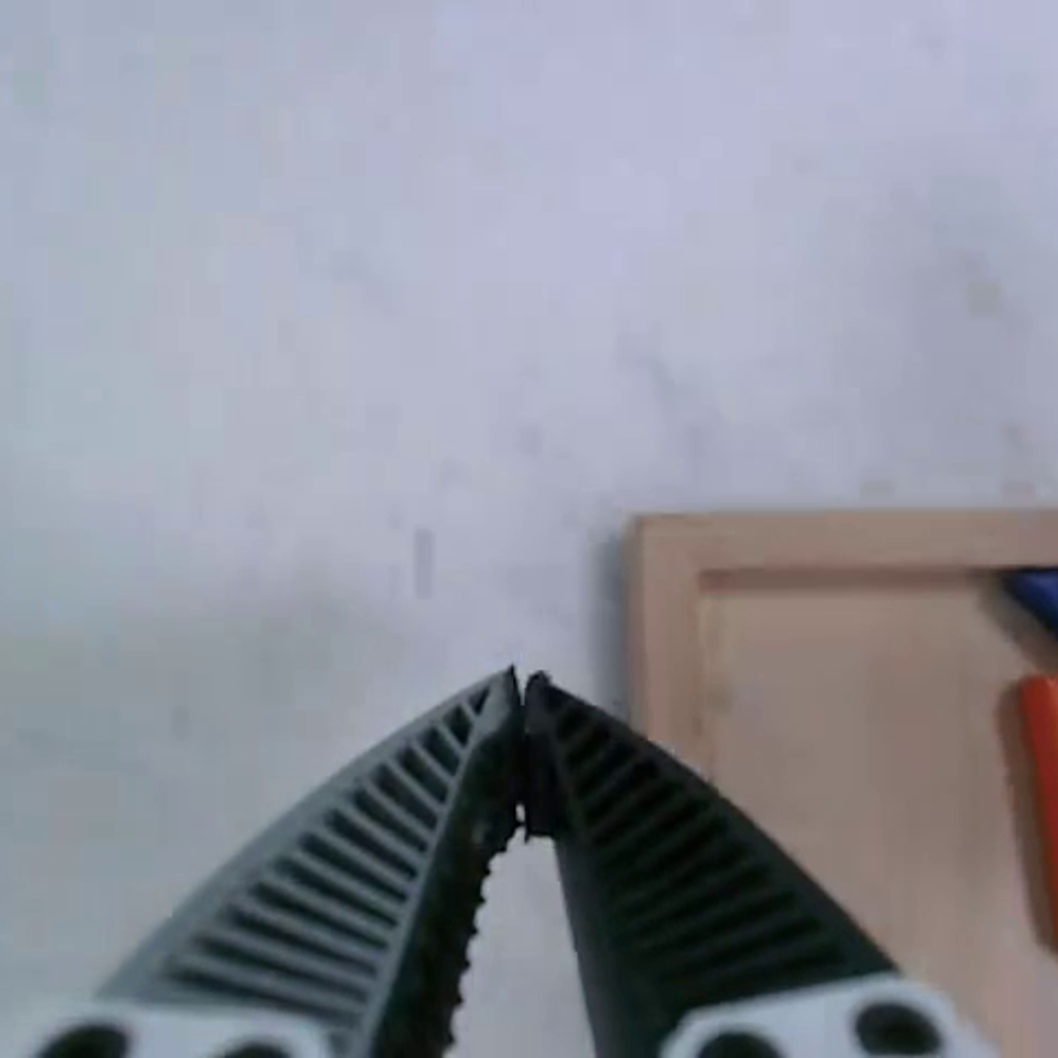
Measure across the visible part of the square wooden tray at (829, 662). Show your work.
True span: about 7.9 cm
Edge pixels: (956, 512), (956, 1001)
Span in the image = 1001 - 512 = 489 px
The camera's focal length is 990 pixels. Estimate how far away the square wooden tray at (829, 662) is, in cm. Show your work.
Depth = focal length * true span / span in the image = 990 * 7.9 / 489 = 16.0 cm
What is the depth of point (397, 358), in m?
0.162
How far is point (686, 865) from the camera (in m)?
0.094
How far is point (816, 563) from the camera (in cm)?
16.1
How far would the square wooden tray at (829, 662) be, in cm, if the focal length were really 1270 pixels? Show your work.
Depth = focal length * true span / span in the image = 1270 * 7.9 / 489 = 20.5 cm
